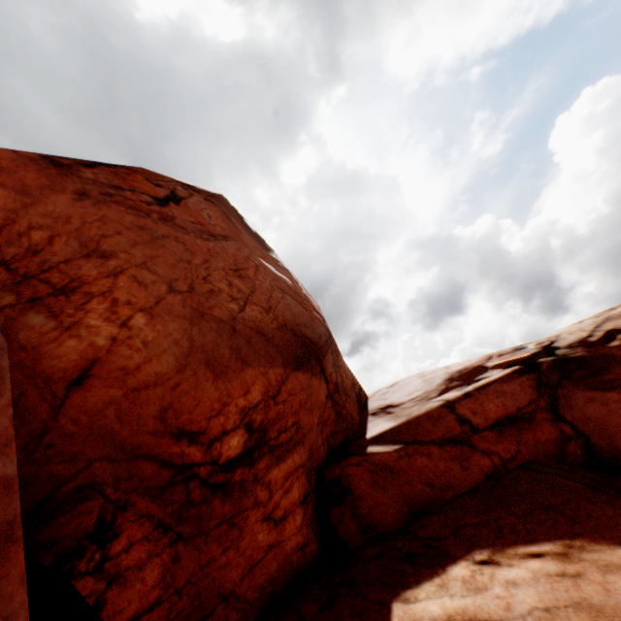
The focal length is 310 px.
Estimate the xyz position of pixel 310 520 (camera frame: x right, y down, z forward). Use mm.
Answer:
(11, 4884, 7219)

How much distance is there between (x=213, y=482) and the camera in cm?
596

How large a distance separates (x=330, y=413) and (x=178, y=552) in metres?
4.72

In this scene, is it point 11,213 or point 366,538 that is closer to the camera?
point 11,213

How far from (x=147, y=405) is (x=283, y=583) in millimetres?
4702

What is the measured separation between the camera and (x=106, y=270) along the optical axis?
18.5 feet

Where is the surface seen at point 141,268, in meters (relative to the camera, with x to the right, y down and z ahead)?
(-3.27, -0.81, 5.99)

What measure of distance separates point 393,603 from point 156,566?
4.06 meters

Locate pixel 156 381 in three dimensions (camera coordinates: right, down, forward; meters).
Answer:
(-2.69, 1.25, 5.43)

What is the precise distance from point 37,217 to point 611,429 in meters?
13.4

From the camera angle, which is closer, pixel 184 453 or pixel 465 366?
pixel 184 453

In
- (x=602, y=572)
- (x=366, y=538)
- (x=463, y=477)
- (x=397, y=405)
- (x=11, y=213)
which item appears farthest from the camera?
(x=397, y=405)

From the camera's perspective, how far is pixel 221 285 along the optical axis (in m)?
7.82

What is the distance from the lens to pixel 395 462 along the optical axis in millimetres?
7777

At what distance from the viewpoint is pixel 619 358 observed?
8367 millimetres

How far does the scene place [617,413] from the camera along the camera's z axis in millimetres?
7824

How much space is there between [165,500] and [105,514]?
3.00 feet

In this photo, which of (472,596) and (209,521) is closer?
(472,596)

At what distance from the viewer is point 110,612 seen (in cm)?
495

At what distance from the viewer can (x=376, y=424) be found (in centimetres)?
970

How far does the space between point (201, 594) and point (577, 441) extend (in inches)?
360

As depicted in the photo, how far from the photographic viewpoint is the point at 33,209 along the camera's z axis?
5648 millimetres

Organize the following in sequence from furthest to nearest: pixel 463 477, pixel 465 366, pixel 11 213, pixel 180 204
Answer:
pixel 465 366
pixel 180 204
pixel 463 477
pixel 11 213
